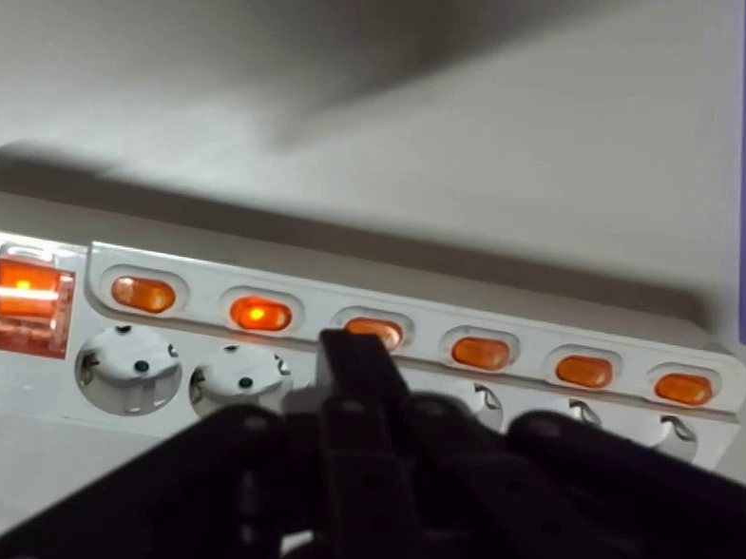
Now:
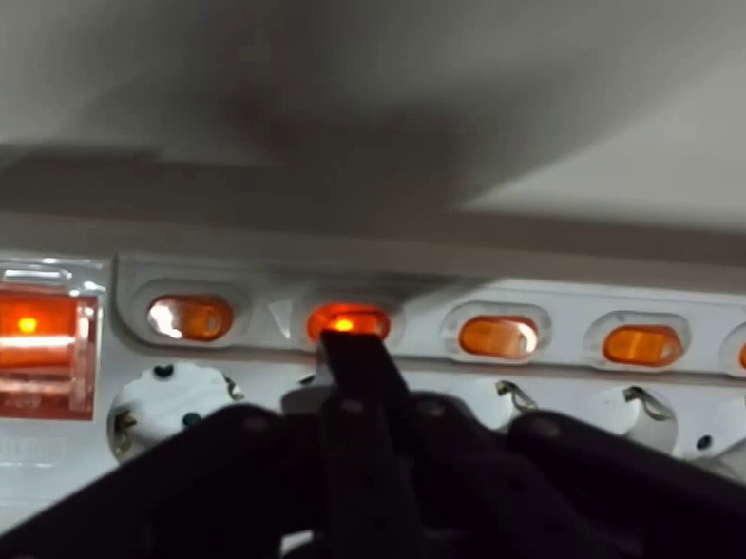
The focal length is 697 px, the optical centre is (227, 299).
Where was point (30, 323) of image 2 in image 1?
[25, 284]
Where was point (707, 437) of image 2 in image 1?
hidden
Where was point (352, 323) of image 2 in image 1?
[263, 313]
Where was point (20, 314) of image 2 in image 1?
[18, 277]
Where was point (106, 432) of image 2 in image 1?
[75, 368]
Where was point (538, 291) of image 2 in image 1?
[406, 304]
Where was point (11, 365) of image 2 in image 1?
[9, 312]
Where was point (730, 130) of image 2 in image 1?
[586, 194]
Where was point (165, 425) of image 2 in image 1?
[121, 367]
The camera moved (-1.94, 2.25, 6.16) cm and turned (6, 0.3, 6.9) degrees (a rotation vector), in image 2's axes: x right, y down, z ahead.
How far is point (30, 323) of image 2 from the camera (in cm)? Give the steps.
Match in image 1: (25, 284)
Lens distortion: small
Corrected for the turn = (25, 284) rotated by (-6, -0.3, -6.9) degrees = (24, 382)
Parallax in y = 382 - 323 = 59 px
Pixels from centre = 382 - 299 = 83 px
Depth = (focal length * move down - pixels from centre * move ahead) / parallax = (697 * 2.25 - 83 * 6.16) / 59 = (1568.25 - 511.28) / 59 = 1056.97 / 59 = 17.9 cm
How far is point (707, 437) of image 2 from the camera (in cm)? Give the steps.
Match in image 1: hidden, so can't triangulate
Estimated depth: about 22.8 cm
